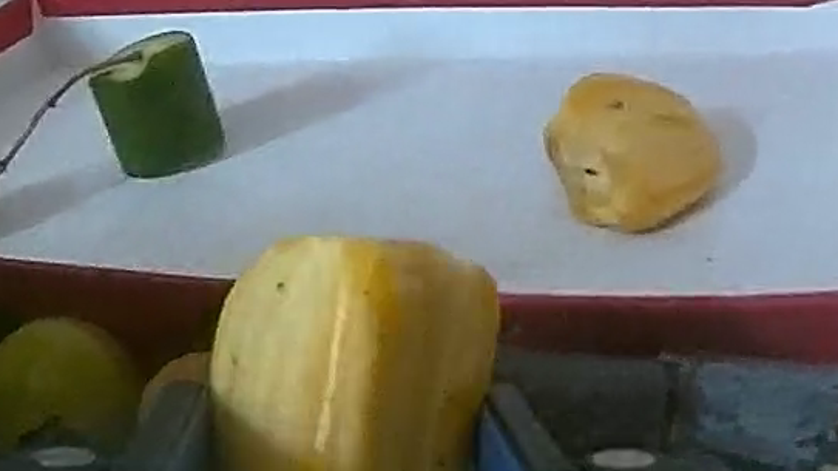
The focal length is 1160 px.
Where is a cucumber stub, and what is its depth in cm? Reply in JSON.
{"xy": [155, 91], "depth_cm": 33.5}
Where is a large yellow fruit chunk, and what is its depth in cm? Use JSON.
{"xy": [352, 357], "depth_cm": 12.2}
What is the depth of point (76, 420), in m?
0.21
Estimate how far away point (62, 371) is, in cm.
21.9
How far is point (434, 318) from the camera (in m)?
0.13
